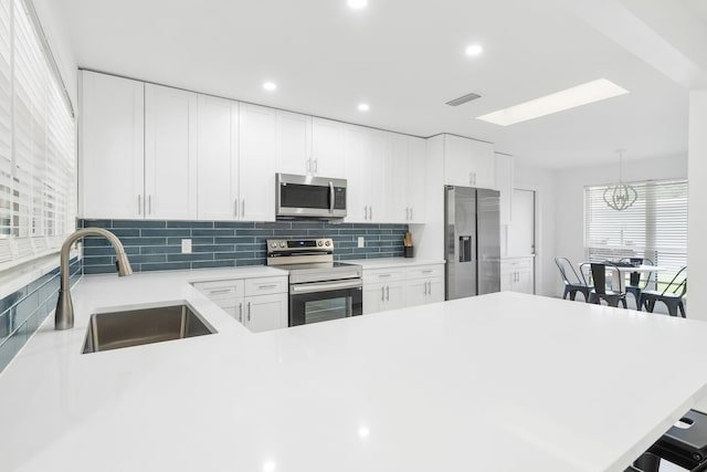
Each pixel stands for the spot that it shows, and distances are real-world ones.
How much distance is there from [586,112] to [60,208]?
13.5 ft

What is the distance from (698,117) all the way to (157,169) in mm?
3721

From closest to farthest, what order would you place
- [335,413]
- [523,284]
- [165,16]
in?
1. [335,413]
2. [165,16]
3. [523,284]

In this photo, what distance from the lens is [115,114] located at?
2.61 m

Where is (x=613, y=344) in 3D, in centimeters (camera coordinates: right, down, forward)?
(81, 34, 112)

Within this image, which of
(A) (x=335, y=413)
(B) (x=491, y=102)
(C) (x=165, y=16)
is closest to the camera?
(A) (x=335, y=413)

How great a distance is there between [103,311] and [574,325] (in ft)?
6.32

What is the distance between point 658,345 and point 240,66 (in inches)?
105

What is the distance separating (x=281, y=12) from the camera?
6.19ft

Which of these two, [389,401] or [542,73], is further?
[542,73]

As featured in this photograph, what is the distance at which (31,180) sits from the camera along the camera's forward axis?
125 cm

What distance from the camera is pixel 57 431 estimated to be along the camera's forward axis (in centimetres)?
63

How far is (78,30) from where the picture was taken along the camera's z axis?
2049 mm

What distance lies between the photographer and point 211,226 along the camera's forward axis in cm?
325

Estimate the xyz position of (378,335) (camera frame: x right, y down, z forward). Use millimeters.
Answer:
(81, 323, 1176)

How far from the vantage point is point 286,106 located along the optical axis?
3.24m

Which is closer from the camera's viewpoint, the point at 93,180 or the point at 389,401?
the point at 389,401

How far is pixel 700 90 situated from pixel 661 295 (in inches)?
126

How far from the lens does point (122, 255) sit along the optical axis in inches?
47.8

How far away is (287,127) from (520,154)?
3.54 meters

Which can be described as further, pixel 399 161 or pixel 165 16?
pixel 399 161

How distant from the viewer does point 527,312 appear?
5.08ft

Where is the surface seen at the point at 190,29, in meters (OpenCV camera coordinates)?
(-0.92, -1.16, 2.04)
